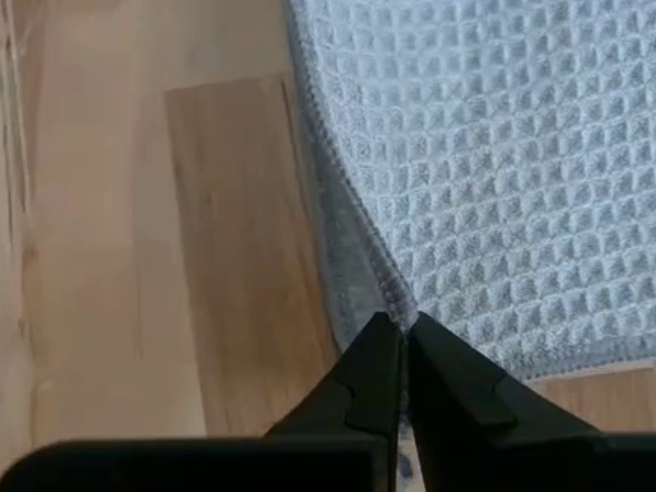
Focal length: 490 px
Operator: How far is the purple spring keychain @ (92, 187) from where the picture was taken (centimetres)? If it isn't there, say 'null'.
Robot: null
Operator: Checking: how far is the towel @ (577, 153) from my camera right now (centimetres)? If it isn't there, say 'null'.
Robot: 13.6 centimeters
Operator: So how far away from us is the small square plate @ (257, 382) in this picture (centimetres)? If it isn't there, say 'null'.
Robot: null
